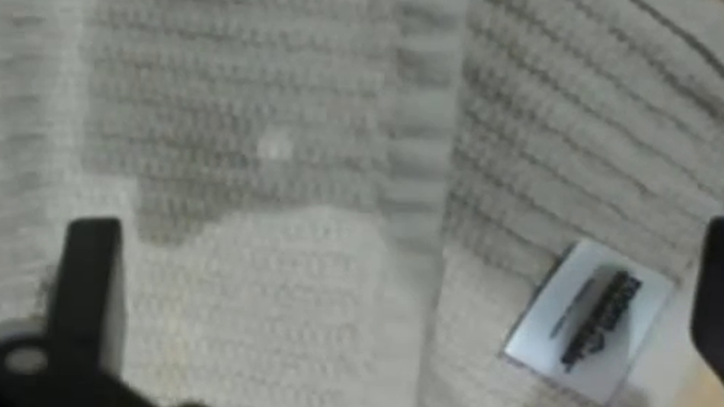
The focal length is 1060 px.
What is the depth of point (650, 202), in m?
0.18
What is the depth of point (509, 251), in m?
0.18
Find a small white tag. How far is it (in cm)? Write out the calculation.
Pixel: (581, 330)
Edge pixels: (554, 381), (622, 256)
Apparent span = √((622 − 554)² + (381 − 256)²) = 142 px
True span ≈ 2.5 cm
Distance = focal length × true span / apparent span = 1060 × 2.5 / 142 = 18.7 cm
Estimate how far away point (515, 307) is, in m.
0.19
